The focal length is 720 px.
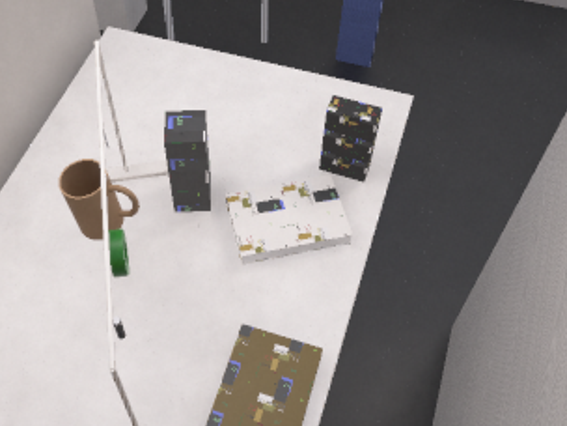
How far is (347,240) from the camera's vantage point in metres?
1.31

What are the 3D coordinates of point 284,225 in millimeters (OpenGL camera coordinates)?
(1, -22, -1297)

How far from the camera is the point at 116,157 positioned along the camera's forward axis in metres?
1.40

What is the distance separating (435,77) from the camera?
2847mm

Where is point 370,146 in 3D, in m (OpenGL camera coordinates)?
(0.153, 0.118, -1.303)

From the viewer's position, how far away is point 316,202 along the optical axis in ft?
4.35

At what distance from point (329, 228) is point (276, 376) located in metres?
0.29

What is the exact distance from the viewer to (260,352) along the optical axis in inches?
46.02

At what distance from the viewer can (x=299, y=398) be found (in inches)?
44.47

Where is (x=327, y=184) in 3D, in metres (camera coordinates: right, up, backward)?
(0.080, 0.054, -1.351)

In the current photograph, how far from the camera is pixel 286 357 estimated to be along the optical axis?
1.17m

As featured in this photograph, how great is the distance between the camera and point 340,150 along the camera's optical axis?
1.34 m

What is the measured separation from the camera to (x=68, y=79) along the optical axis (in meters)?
1.56
